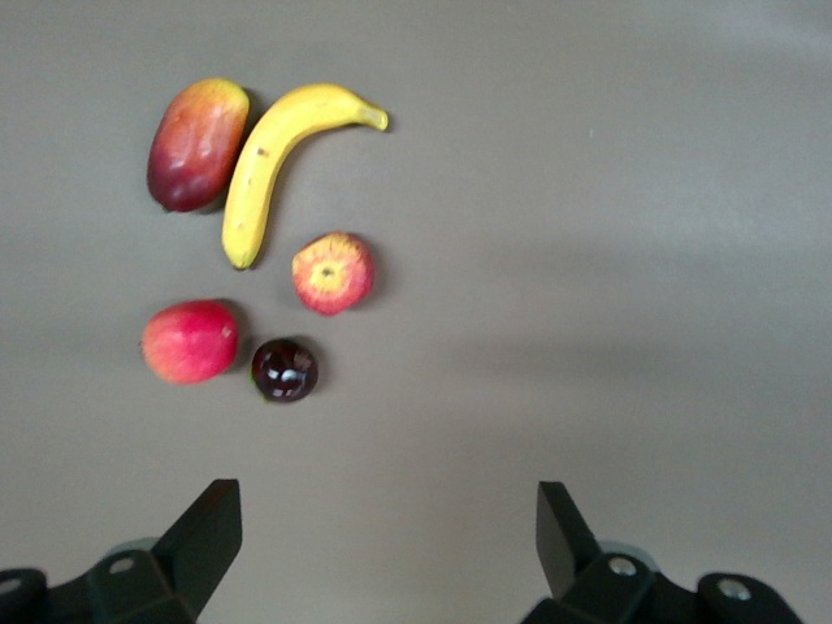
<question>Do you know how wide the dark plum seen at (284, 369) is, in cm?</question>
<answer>roughly 6 cm</answer>
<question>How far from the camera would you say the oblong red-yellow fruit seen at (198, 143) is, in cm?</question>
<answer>Around 41 cm.</answer>
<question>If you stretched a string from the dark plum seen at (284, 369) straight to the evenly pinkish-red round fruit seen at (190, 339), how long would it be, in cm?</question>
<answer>Around 8 cm.</answer>
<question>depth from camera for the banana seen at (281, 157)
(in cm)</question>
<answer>It's about 43 cm away.</answer>
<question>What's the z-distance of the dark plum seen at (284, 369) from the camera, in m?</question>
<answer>Its depth is about 0.45 m.</answer>
